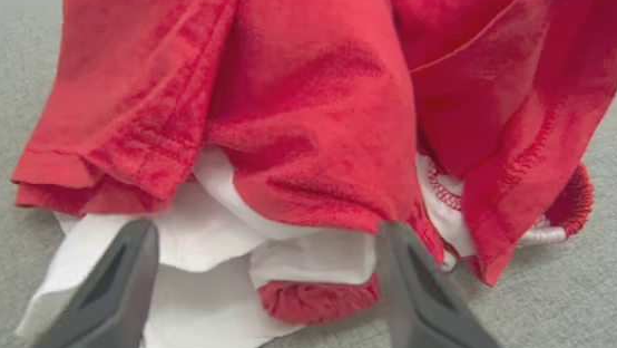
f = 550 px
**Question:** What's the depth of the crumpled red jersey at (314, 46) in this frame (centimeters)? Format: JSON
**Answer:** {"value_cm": 15.5}

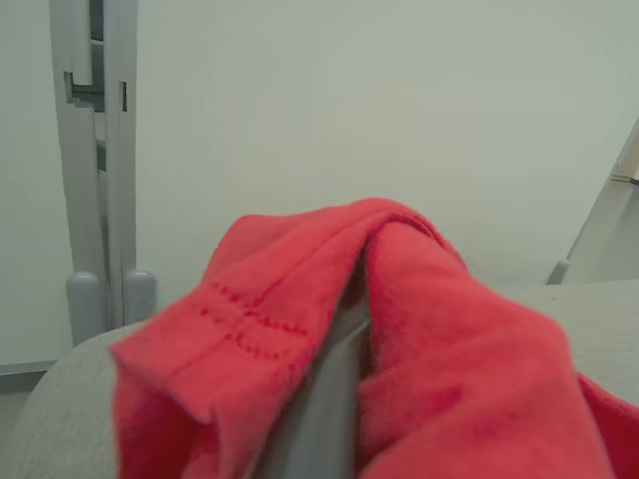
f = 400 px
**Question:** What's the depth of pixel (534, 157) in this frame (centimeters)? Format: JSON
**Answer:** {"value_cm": 74.6}

